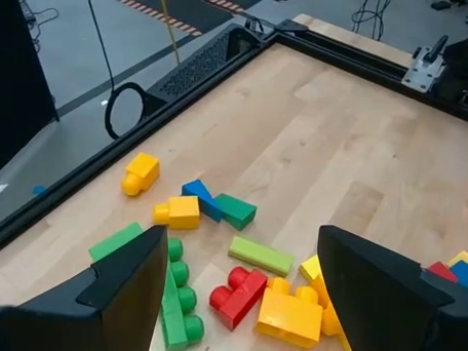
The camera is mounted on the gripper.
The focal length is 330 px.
What's the grasp width for the small yellow block seen at (176, 213)? Use a full sentence.
Side to side, the width of the small yellow block seen at (176, 213) is about 3.9 centimetres.
From the camera, how far is the red block seen at (233, 302)? Use a full sentence.
In this image, the depth of the red block seen at (233, 302) is roughly 34.9 centimetres.
Sanity check: how long is the small yellow block seen at (176, 213) really? Use a full sentence.
Taking its longest dimension, the small yellow block seen at (176, 213) measures about 5.8 centimetres.
